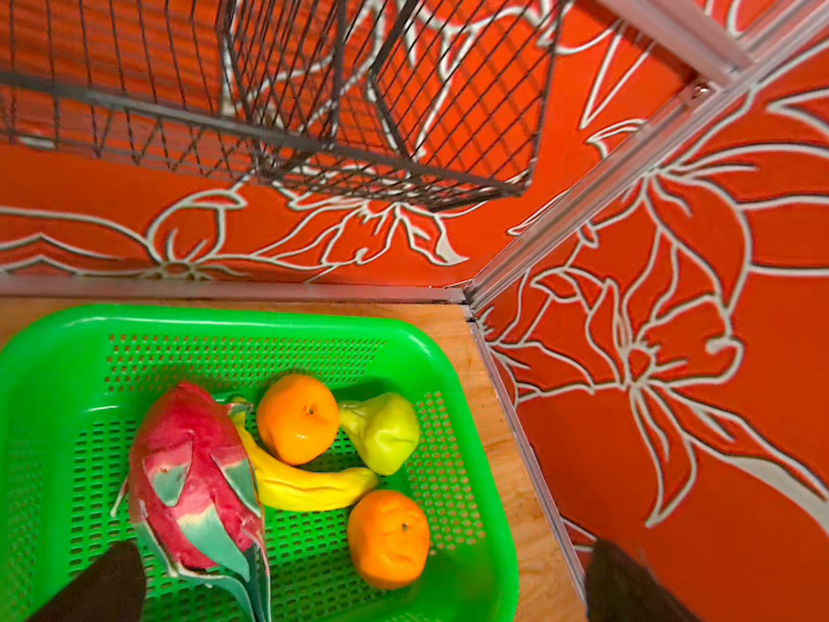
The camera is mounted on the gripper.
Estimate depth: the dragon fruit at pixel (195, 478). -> 300 millimetres
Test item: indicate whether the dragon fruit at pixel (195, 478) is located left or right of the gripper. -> left
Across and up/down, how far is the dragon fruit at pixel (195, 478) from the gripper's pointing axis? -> 108 millimetres left; 141 millimetres down
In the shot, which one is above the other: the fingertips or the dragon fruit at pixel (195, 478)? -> the dragon fruit at pixel (195, 478)
